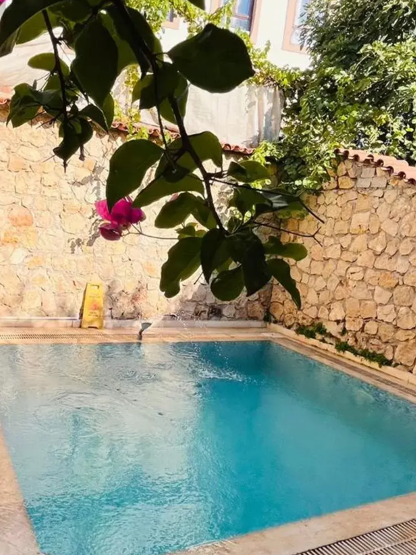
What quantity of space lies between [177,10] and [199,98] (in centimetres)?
171

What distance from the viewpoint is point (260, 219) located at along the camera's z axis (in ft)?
1.77

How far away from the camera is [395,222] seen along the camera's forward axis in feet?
22.9

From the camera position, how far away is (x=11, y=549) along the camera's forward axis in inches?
94.7

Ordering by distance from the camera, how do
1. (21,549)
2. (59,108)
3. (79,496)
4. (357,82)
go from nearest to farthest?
1. (59,108)
2. (21,549)
3. (79,496)
4. (357,82)

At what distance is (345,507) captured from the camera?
4028mm

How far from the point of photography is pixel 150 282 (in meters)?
7.34

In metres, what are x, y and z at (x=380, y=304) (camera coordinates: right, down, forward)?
(2.20, 0.35, 7.07)

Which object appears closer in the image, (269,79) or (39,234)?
(39,234)

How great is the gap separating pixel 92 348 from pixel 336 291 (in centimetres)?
362

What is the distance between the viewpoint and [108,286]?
718cm

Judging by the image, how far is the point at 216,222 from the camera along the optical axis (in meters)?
0.52

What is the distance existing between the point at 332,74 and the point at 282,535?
7231 millimetres

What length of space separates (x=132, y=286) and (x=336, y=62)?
16.8 ft

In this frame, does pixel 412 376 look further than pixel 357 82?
No

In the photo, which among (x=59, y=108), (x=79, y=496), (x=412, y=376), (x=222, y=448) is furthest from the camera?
(x=412, y=376)

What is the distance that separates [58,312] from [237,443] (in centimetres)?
315

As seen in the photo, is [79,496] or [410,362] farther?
[410,362]

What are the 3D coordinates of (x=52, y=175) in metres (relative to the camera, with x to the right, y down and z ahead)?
(-2.10, -1.36, 6.57)

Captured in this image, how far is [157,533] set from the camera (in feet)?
11.2

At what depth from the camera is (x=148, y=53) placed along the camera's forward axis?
35 cm

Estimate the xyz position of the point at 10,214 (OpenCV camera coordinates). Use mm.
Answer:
(-2589, -818, 6318)

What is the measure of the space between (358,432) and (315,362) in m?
1.72
